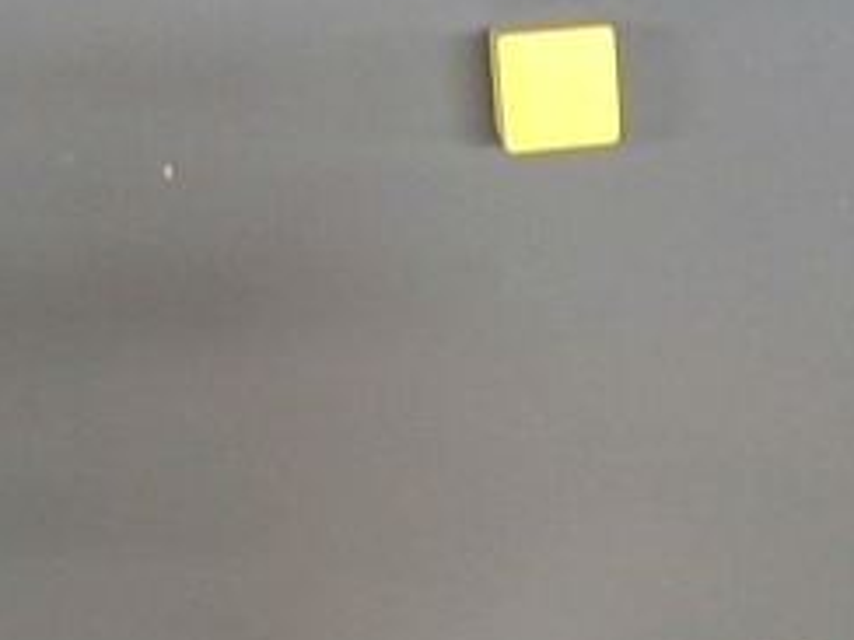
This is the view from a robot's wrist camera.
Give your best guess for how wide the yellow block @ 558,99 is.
5.1 centimeters.

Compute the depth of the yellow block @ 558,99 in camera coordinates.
57.2 centimeters.

